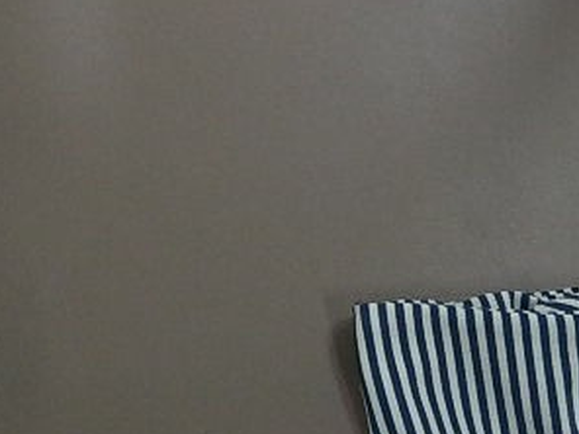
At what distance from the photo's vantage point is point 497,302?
35.9 cm

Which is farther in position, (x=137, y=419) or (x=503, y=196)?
(x=503, y=196)

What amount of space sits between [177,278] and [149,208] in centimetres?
3.0

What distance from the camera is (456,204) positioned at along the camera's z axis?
0.372 metres

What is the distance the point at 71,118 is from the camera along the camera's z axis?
1.172 ft

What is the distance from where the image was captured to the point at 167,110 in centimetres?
36.6

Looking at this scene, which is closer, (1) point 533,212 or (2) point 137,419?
(2) point 137,419

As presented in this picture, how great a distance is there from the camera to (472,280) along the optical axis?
361 mm

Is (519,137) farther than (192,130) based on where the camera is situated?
Yes

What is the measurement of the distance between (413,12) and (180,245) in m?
0.155

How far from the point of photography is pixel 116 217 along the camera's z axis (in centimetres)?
34.5

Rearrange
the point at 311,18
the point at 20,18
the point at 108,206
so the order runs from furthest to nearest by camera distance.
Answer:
the point at 311,18
the point at 20,18
the point at 108,206

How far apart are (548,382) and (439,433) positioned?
45 mm

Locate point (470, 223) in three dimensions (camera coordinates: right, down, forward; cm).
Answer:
(7.4, 0.3, 37.0)

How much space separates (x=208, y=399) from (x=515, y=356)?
11.3 centimetres

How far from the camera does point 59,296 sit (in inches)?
12.98

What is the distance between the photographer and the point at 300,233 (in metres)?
0.355

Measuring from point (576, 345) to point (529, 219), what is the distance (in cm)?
5.9

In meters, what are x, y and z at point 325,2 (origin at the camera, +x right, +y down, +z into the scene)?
(0.016, -0.096, 0.401)

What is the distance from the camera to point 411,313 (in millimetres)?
343

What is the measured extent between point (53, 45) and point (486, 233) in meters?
0.191

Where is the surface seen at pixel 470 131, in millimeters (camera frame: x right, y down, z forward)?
(78, -37, 387)

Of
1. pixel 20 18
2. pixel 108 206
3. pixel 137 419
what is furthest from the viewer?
pixel 20 18
